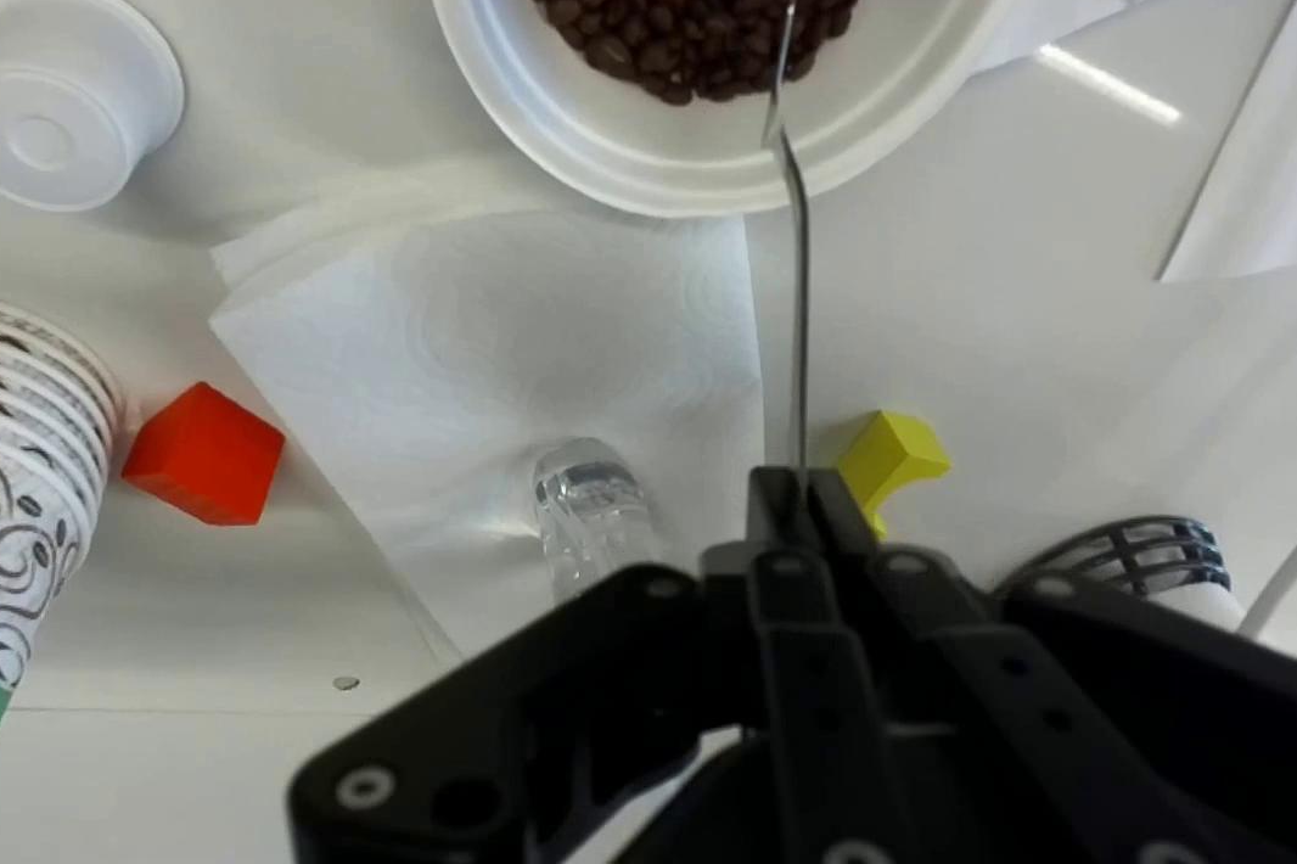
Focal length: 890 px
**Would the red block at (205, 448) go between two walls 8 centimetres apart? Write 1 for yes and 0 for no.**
1

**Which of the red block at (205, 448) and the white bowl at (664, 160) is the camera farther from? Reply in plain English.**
Between the red block at (205, 448) and the white bowl at (664, 160), the more distant from the lens is the red block.

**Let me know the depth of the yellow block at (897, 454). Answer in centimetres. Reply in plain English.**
The range from the camera to the yellow block at (897, 454) is 40.4 centimetres.

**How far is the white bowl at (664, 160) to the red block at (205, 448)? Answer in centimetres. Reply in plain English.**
Straight-line distance, the white bowl at (664, 160) to the red block at (205, 448): 19.3 centimetres.

